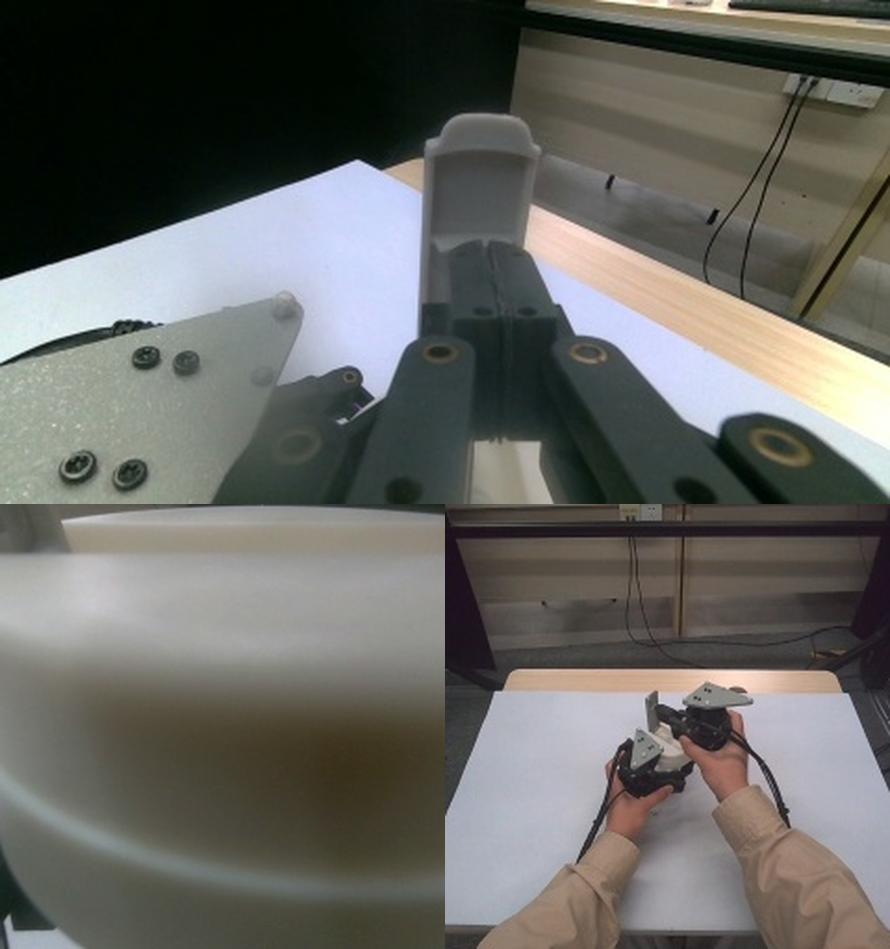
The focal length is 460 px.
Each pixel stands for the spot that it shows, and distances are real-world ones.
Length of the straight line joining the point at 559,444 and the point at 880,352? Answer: Roughly 64.0 in
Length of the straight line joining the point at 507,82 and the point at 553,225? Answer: Roughly 40.8 in
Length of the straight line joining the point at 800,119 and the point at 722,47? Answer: Roughly 17.5 in
